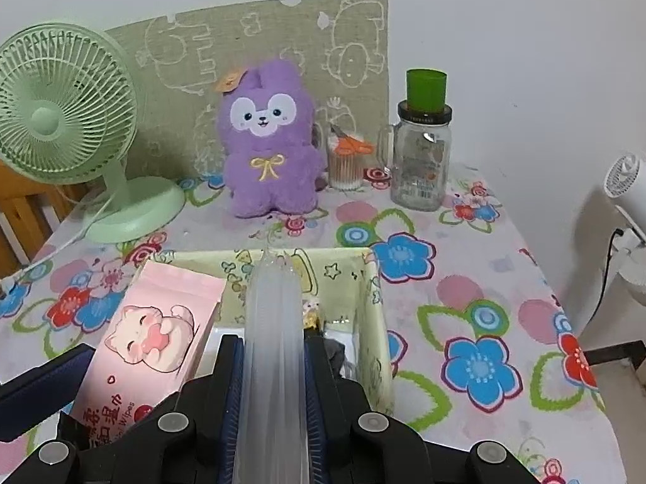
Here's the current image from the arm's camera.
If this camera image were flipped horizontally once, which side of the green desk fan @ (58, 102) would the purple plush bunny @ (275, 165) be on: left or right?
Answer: left
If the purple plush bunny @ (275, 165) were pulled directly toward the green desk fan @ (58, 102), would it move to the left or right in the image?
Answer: left
